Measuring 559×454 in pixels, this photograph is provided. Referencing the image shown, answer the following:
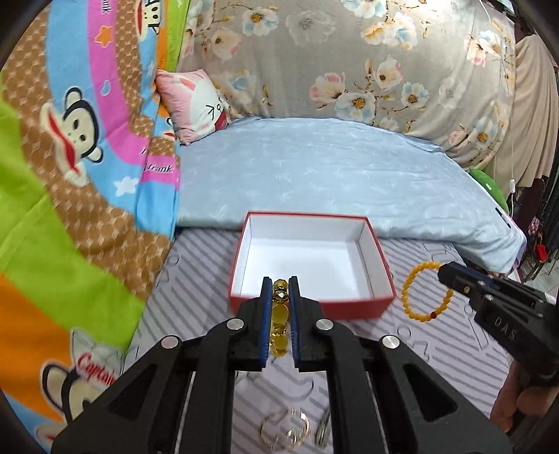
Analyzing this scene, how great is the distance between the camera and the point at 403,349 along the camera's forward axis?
5.4 cm

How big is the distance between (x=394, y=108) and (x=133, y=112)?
3.878 ft

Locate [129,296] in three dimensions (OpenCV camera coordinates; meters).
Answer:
(-0.278, 0.129, 0.311)

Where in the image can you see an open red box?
(381,297)

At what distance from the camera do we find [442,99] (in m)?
0.756

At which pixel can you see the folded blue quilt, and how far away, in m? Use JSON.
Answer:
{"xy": [314, 168], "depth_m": 0.621}

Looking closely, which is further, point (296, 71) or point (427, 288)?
point (296, 71)

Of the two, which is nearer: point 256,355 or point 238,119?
point 256,355

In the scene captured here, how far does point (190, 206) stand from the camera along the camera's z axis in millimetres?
450

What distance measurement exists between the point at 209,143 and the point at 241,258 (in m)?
0.610

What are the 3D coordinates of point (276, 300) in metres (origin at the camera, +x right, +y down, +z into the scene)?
(-0.002, 0.043, 0.122)

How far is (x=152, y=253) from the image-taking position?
0.377m

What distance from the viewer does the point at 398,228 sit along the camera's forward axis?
0.424 m

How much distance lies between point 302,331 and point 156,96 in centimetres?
93.8

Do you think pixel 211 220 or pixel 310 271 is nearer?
pixel 310 271

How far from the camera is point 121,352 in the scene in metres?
0.214

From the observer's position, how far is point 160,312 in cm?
28.7

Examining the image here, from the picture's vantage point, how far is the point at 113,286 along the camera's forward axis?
0.895 ft

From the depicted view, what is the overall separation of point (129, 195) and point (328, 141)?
0.759 meters

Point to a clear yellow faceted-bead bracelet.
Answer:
[280, 311]
